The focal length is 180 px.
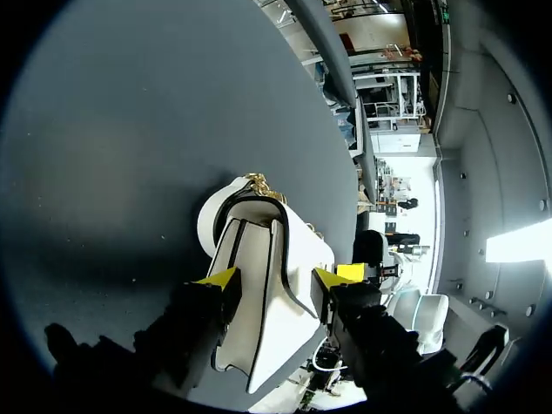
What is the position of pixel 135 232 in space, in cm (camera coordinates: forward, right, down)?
(9.4, -9.1, 1.7)

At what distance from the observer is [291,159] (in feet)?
0.854

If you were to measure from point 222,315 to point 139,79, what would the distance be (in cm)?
15.9

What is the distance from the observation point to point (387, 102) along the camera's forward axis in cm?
291.8

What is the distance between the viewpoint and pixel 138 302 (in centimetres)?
8.9

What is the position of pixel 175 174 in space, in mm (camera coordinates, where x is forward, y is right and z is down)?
(119, -73, -23)

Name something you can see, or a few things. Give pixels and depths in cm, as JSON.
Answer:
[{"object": "bag", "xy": [257, 293], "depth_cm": 10.2}]

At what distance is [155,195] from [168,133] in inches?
1.81

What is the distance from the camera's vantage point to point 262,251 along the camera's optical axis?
4.33 inches

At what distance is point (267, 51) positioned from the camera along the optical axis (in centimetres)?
20.1

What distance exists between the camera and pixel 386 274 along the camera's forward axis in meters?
0.254

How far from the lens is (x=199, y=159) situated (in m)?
0.136

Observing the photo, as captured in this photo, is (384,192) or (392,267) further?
(384,192)

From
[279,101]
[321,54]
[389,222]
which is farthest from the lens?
[389,222]

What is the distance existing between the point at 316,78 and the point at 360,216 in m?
2.530

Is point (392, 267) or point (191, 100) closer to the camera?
point (191, 100)

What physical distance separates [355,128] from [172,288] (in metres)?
1.706

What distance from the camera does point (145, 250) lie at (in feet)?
0.327
